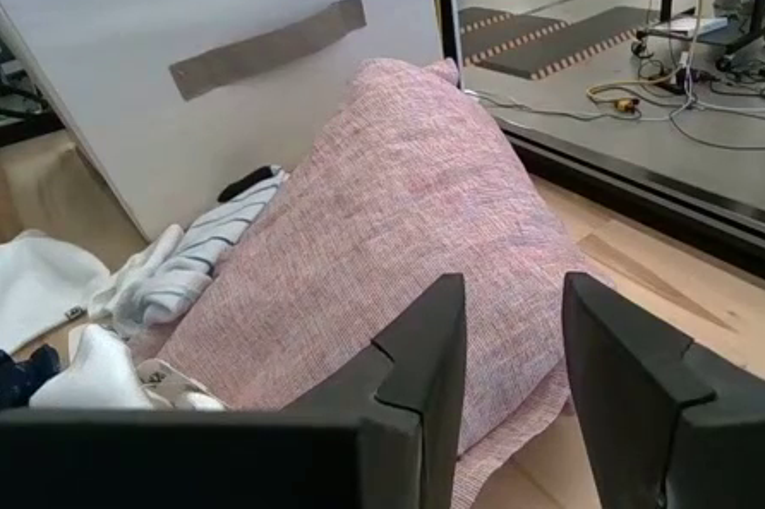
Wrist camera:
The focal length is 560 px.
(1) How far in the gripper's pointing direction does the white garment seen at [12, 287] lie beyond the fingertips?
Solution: 0.213 metres
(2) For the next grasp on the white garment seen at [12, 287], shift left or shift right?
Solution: left
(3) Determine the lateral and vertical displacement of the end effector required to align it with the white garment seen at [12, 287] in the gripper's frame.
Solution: left: 0.291 metres / down: 0.118 metres
